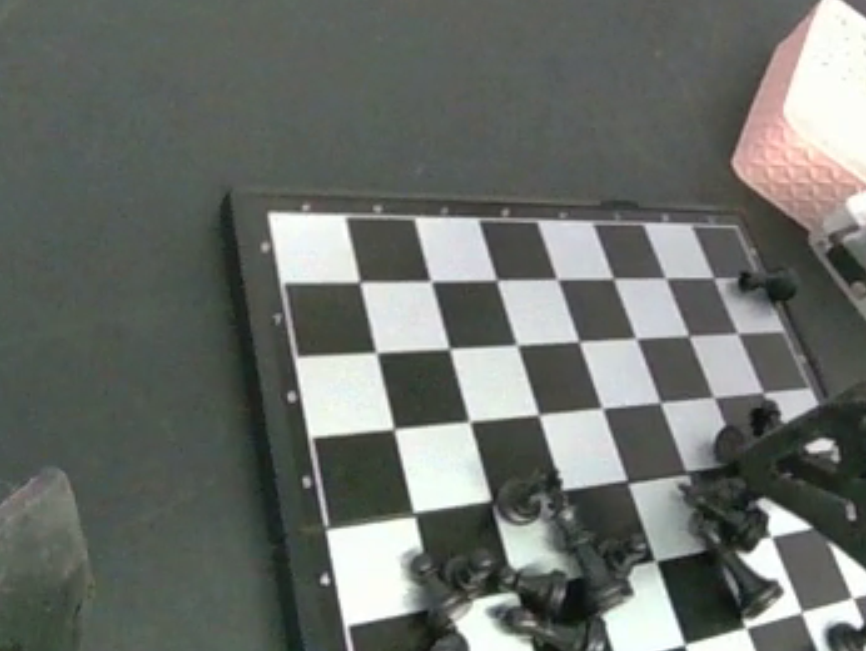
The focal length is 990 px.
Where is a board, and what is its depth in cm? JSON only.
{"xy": [446, 349], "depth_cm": 39.2}
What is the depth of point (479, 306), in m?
0.413
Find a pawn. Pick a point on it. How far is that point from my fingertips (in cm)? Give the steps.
Where the fingertips would meet: pixel (538, 545), depth ≈ 9.6 cm
Pawn: pixel (581, 647), depth ≈ 32.8 cm
Ahead = object depth - fingertip depth = 32.8 - 9.6 = 23.2 cm
Right of the fingertips ≈ 1.6 cm
Down from the fingertips ≈ 11.5 cm
Total distance = √(ahead² + right² + down²) = √(23.2² + 1.6² + 11.5²) = 25.9 cm
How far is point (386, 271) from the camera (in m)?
0.402
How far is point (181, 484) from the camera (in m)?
0.329
